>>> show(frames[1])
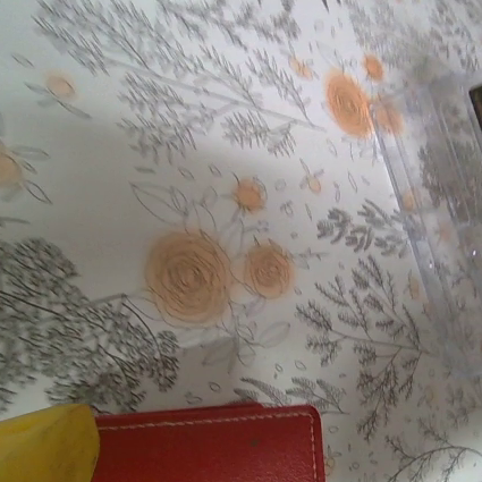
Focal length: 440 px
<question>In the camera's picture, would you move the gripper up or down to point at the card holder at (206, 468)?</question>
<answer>down</answer>
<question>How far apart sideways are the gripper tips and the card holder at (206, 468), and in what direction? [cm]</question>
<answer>left: 3.3 centimetres</answer>
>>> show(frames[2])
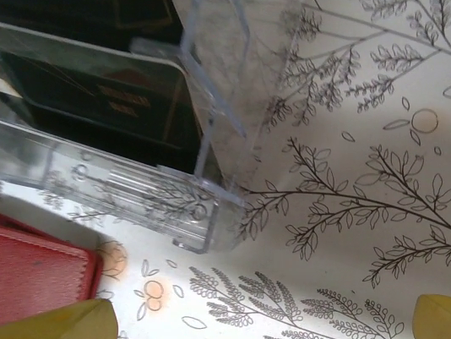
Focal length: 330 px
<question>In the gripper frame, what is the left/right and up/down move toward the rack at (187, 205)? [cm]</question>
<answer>left: 3.2 centimetres and up: 0.4 centimetres</answer>
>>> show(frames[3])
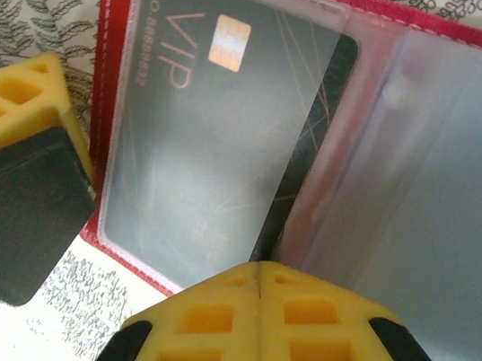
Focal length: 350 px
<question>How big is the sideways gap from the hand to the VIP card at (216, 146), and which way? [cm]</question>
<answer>left: 1.1 centimetres</answer>
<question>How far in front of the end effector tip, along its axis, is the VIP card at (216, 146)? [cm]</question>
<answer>around 1.2 centimetres</answer>
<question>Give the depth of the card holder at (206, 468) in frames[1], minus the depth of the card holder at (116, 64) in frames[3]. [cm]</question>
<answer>4.1 centimetres</answer>
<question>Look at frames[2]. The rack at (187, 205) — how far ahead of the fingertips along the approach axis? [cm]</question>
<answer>around 5.5 centimetres</answer>
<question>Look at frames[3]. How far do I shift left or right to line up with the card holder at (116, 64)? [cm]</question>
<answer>left: 4.0 centimetres</answer>
